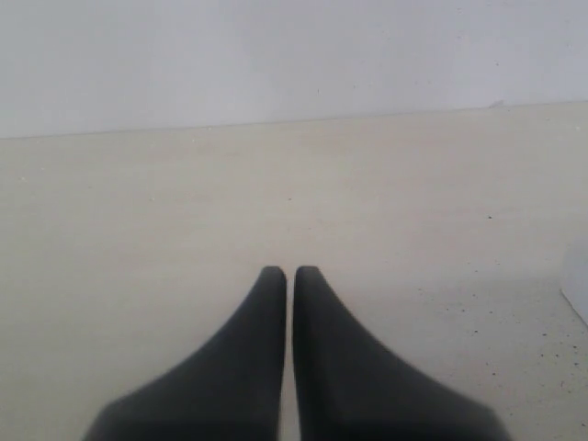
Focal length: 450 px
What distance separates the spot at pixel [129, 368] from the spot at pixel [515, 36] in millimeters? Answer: about 639 mm
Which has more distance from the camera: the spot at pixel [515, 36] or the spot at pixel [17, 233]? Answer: the spot at pixel [515, 36]
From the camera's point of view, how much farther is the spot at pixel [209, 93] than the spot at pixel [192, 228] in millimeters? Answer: about 182 mm
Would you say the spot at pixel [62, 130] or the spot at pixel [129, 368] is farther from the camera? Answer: the spot at pixel [62, 130]
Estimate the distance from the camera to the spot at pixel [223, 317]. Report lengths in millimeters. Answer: about 362 mm
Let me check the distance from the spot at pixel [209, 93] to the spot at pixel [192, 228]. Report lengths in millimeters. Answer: about 257 mm
